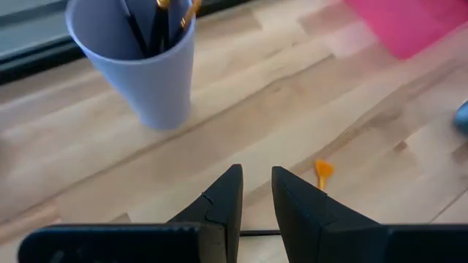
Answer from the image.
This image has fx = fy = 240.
[request] How far is the pink tray at pixel (410, 23) displaced vertically from the end effector's aim, in the end effector frame in inches?
[reply] 3.7in up
[request] distance camera the pink tray at pixel (410, 23)
Report lengths in inches.
[reply] approx. 14.6in
[request] Which way, and how far, should the hand shift sideways to be centered on the pink tray at pixel (410, 23) in inches?
[reply] 10.4in right
